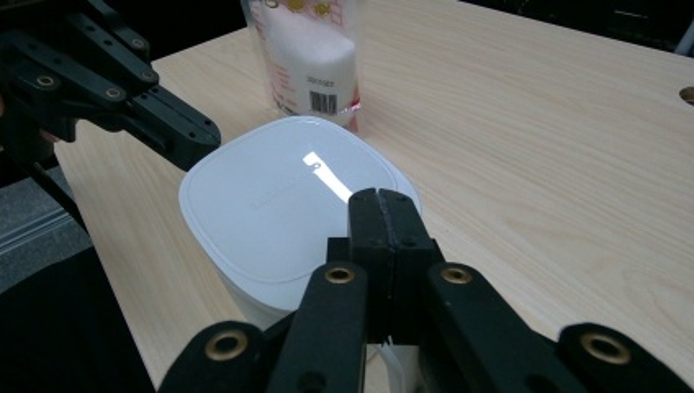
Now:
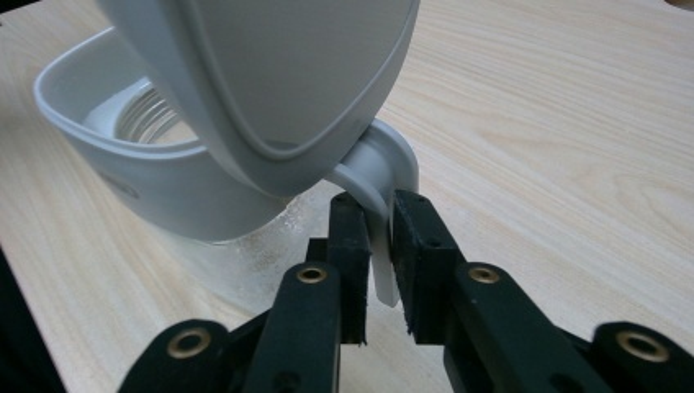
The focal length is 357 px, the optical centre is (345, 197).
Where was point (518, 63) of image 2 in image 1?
[542, 153]
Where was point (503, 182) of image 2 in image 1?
[524, 269]
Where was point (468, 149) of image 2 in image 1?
[495, 235]
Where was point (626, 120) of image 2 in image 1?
[638, 217]
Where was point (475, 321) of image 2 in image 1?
on the gripper
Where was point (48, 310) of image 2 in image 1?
[151, 350]
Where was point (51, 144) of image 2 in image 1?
[147, 203]
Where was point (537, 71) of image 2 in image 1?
[560, 162]
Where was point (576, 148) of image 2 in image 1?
[591, 241]
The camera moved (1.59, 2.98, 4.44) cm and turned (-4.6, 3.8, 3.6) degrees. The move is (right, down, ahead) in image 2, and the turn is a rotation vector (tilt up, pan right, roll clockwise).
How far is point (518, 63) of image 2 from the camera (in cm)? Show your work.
In image 1: (542, 153)
Lens distortion: small
Corrected for the turn = (542, 153) rotated by (4.6, -3.8, -3.6) degrees = (511, 114)
Shift in y = 114 - 63 = 51 px
Pixels from centre = 114 - 197 = -83 px
Depth = (focal length · move down - pixels from centre · move ahead) / shift = (357 · 2.98 - (-83) · 4.44) / 51 = (1063.86 - (-368.52)) / 51 = 1432.38 / 51 = 28.1 cm
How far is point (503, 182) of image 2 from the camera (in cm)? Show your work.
In image 1: (524, 269)
Lens distortion: small
Corrected for the turn = (524, 269) rotated by (4.6, -3.8, -3.6) degrees = (497, 228)
Shift in y = 228 - 182 = 46 px
Pixels from centre = 228 - 197 = 31 px
Depth = (focal length · move down - pixels from centre · move ahead) / shift = (357 · 2.98 - 31 · 4.44) / 46 = (1063.86 - 137.64) / 46 = 926.22 / 46 = 20.1 cm
